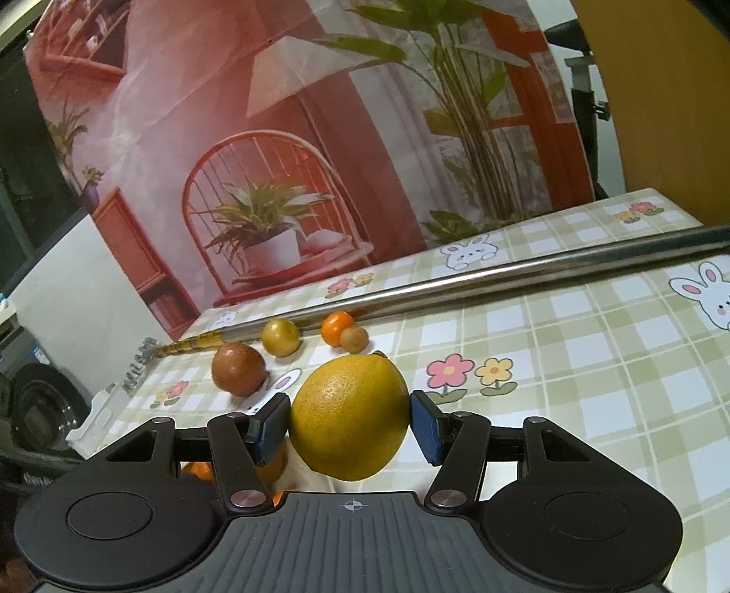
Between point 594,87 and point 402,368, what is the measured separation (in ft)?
2.814

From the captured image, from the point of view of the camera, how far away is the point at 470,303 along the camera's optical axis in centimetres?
33.5

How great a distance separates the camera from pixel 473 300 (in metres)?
0.335

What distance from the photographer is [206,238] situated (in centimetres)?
77.5

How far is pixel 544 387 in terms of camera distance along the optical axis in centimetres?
21.3

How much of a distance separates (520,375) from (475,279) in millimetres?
120

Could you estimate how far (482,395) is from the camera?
0.780 feet

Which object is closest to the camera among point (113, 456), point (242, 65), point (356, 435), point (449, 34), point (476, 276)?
point (113, 456)

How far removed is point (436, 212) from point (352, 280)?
10.48 inches

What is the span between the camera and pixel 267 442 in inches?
3.85

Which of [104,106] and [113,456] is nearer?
[113,456]

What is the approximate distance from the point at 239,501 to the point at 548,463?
2.64 inches

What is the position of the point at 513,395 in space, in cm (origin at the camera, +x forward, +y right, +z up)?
(22.3, 11.7, -5.4)

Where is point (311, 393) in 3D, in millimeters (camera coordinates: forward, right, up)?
(122, -14, -27)

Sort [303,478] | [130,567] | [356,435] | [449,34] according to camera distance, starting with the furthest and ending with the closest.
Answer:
[449,34] > [303,478] > [356,435] > [130,567]

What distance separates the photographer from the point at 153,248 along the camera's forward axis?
0.813m

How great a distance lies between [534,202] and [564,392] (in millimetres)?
514

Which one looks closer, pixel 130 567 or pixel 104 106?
pixel 130 567

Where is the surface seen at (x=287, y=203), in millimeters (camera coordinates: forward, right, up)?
(695, -135, 250)

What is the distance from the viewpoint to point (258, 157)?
638 millimetres

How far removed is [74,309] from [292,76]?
1.362m

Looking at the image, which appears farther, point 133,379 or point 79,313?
point 79,313

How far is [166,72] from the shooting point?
529mm
